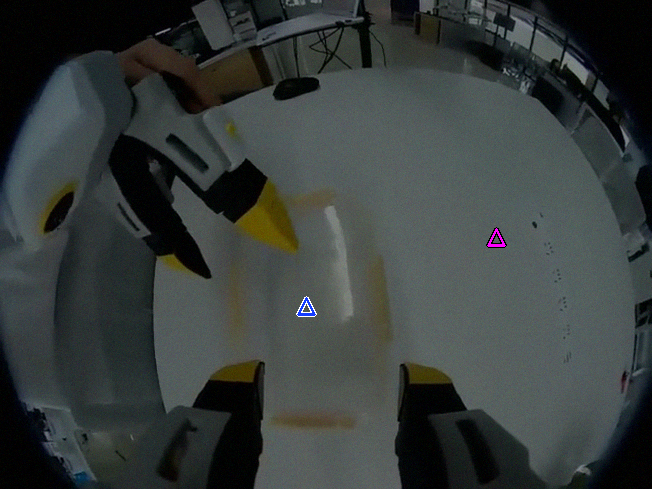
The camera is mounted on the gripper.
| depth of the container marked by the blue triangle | 0.217 meters |
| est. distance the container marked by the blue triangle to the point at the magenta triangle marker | 0.245 meters |
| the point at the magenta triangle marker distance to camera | 0.206 meters |
